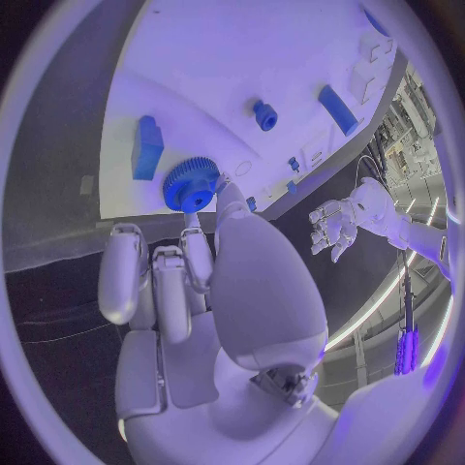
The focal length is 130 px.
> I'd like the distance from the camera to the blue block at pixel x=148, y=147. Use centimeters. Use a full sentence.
Measured from the camera, the blue block at pixel x=148, y=147 is 5.0 centimeters away.
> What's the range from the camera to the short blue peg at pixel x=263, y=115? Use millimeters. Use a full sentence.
Along the camera's viewing axis, the short blue peg at pixel x=263, y=115 is 66 millimeters out.
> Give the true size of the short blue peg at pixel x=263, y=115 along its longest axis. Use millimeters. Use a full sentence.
Judging from the image, the short blue peg at pixel x=263, y=115 is about 18 millimeters long.
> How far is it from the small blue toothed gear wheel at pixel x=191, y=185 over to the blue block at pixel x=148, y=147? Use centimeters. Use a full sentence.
The direct distance between the small blue toothed gear wheel at pixel x=191, y=185 and the blue block at pixel x=148, y=147 works out to 5.9 centimeters.
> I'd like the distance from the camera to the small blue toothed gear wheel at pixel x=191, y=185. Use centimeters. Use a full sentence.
In camera coordinates, the small blue toothed gear wheel at pixel x=191, y=185 has a depth of 10.9 centimeters.
